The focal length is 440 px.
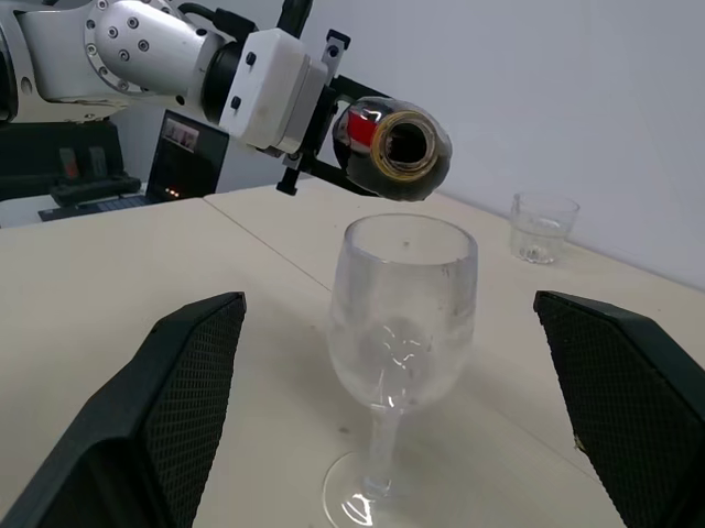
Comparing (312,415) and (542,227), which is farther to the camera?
(542,227)

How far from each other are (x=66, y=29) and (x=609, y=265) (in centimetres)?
62.8

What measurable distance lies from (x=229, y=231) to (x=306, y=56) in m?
0.421

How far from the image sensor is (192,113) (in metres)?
0.244

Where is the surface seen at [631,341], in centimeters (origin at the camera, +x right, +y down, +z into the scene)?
(4.7, 1.3, 7.1)

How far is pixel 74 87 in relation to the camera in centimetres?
23.7

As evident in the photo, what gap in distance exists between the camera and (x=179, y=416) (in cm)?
6.6

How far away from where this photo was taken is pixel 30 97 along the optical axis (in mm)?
239

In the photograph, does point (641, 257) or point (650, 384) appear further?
point (641, 257)

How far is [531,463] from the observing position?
28.7cm

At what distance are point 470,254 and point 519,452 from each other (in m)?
0.184

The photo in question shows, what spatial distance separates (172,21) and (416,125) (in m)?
0.139

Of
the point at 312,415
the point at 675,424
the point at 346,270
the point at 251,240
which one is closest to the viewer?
the point at 675,424

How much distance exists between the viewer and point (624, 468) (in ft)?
0.234

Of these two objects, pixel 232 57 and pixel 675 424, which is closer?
pixel 675 424

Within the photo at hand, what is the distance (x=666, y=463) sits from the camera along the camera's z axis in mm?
62

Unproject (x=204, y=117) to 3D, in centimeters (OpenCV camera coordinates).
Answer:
(-8.3, -8.4, 24.5)

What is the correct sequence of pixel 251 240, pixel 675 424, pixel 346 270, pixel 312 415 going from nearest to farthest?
pixel 675 424
pixel 346 270
pixel 312 415
pixel 251 240

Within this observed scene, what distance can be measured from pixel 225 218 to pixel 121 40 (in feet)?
1.332

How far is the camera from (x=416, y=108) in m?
0.196

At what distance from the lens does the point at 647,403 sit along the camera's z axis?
6.6 cm

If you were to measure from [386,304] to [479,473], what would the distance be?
16.9 centimetres

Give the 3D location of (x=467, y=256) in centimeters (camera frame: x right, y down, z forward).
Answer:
(5.0, -0.3, 18.3)
